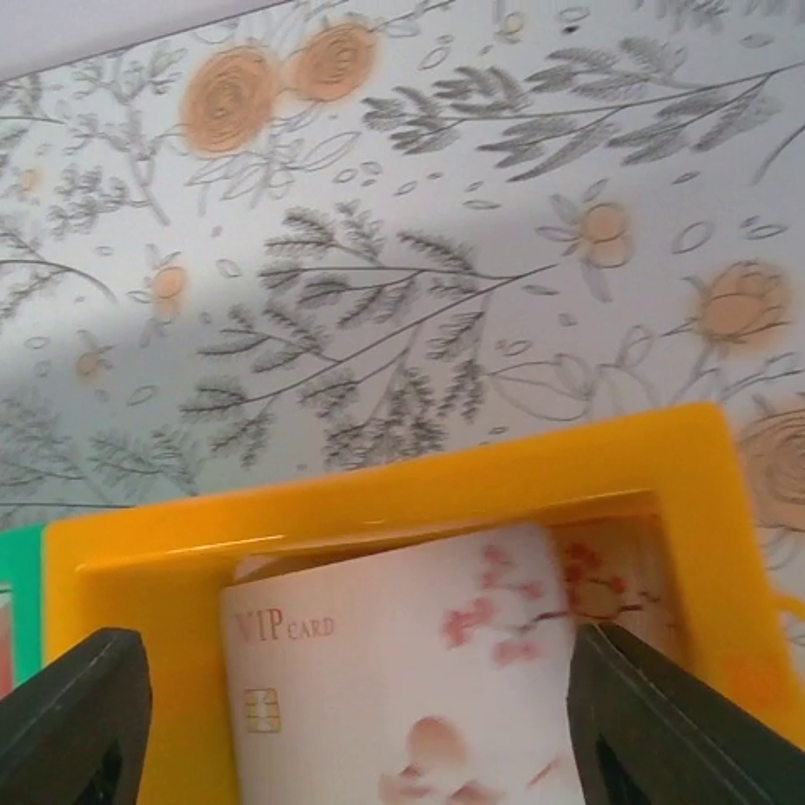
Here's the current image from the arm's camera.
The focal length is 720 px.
The white blossom-printed VIP card @ (399, 646): how far in front of the fingers, along the direction the hand points in cm? Just the number.
2.0
